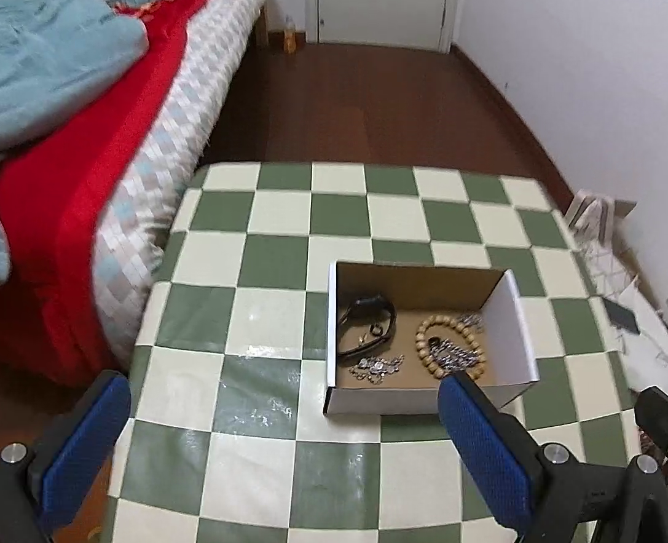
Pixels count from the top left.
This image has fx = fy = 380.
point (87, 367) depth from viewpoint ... 18.5 in
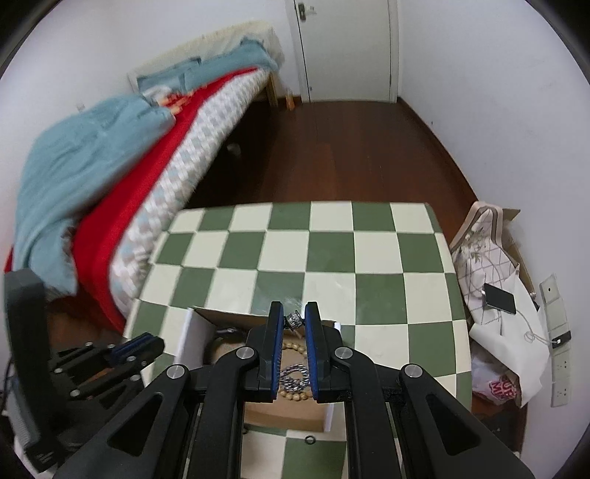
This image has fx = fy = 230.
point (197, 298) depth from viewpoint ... 13.6 in
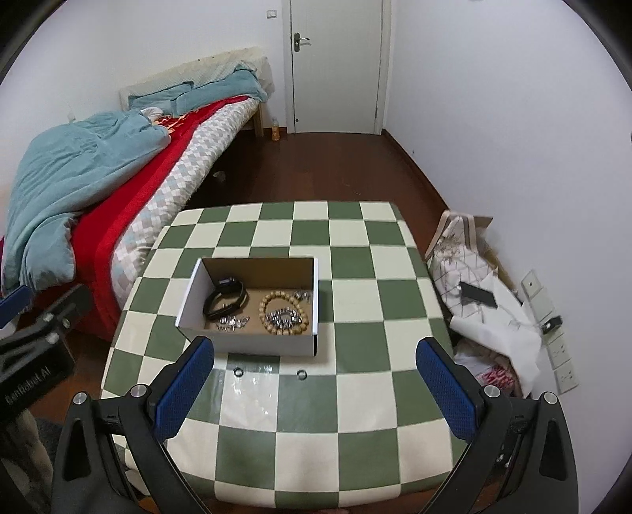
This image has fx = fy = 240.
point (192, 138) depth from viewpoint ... 34.1 in
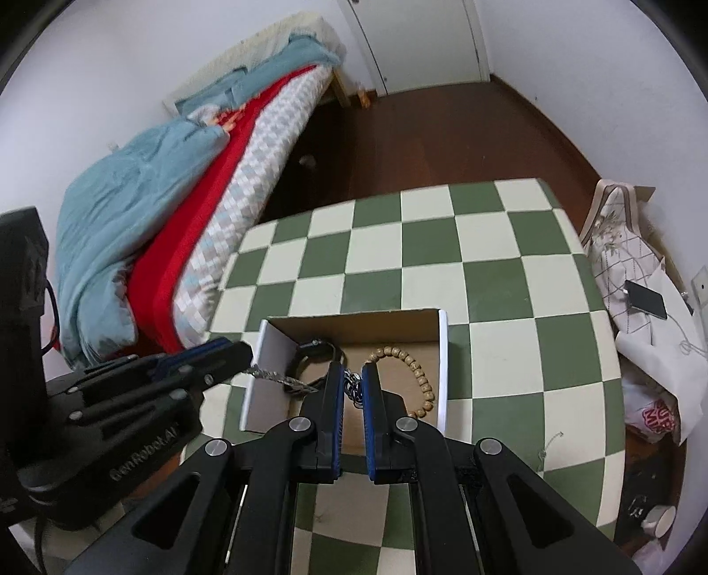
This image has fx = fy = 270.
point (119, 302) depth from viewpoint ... 16.9 in
